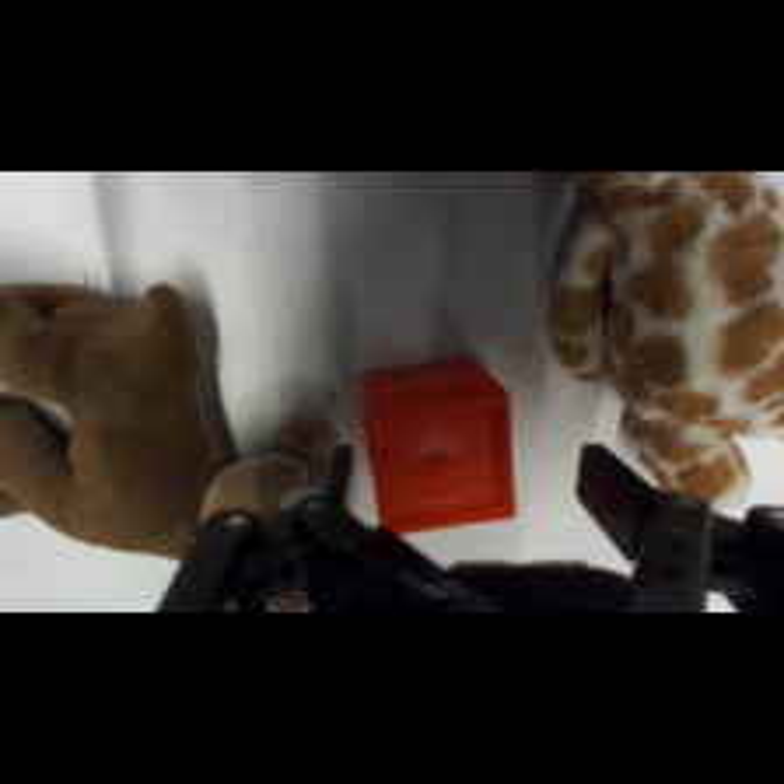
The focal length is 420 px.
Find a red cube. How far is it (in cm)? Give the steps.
Position in the image: (439, 442)
Edge pixels: (367, 454), (509, 434)
Apparent size = sqrt((509 - 367)^2 + (454 - 434)^2) = 143 px
Physical size: about 5.6 cm
Distance = focal length * physical size / apparent size = 420 * 5.6 / 143 = 16.4 cm
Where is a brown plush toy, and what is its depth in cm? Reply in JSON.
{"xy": [113, 421], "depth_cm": 16.3}
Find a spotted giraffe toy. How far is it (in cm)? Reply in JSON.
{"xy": [684, 316], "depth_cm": 15.0}
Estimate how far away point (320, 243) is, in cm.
18.6
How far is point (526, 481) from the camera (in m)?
0.230
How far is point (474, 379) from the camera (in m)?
0.179
